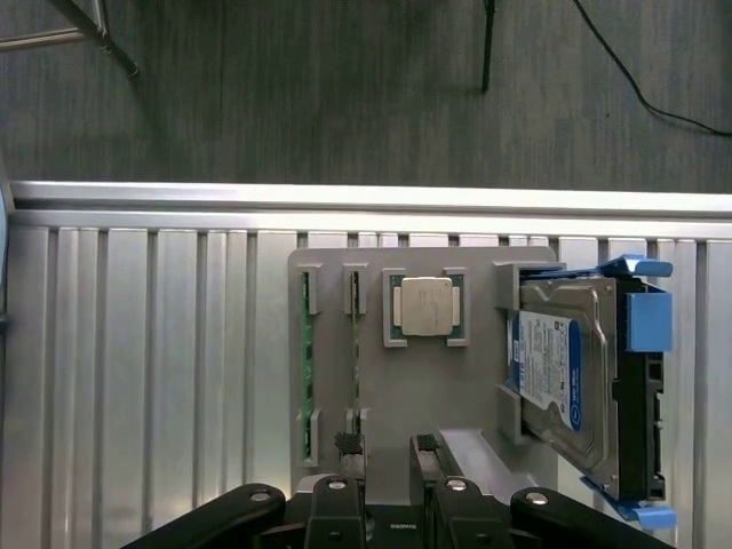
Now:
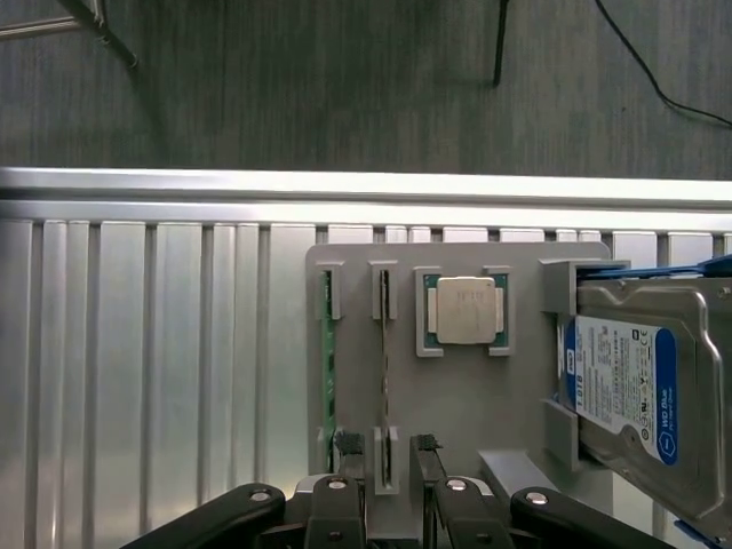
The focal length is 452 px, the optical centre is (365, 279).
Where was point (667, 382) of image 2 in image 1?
[575, 364]
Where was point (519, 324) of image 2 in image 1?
[474, 318]
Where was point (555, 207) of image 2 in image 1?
[509, 216]
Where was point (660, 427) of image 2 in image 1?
[571, 401]
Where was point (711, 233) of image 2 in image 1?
[646, 239]
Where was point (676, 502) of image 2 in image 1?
[581, 461]
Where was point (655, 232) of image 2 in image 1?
[597, 238]
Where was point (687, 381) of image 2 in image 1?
[587, 362]
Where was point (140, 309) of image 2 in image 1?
[143, 305]
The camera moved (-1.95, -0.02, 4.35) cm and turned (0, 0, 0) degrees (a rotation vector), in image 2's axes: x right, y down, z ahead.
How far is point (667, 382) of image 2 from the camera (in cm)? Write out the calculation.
Same point in image 1: (575, 364)
Lens distortion: small
Corrected for the turn = (575, 364) rotated by (0, 0, 0) degrees = (575, 364)
Shift in x = 575 - 667 = -92 px
Pixels from centre = 575 - 365 = 210 px
Depth = (focal length * move right - pixels from centre * move ahead) / shift = (452 * (-1.95) - 210 * 4.35) / (-92) = (-881.4 - 913.5) / (-92) = -1794.9 / (-92) = 19.5 cm
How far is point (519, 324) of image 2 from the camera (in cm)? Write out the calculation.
Same point in image 1: (474, 318)
Lens distortion: small
Corrected for the turn = (474, 318) rotated by (0, 0, 0) degrees = (474, 318)
Shift in x = 474 - 519 = -45 px
Pixels from centre = 474 - 365 = 109 px
Depth = (focal length * move right - pixels from centre * move ahead) / shift = (452 * (-1.95) - 109 * 4.35) / (-45) = (-881.4 - 474.15) / (-45) = -1355.55 / (-45) = 30.1 cm
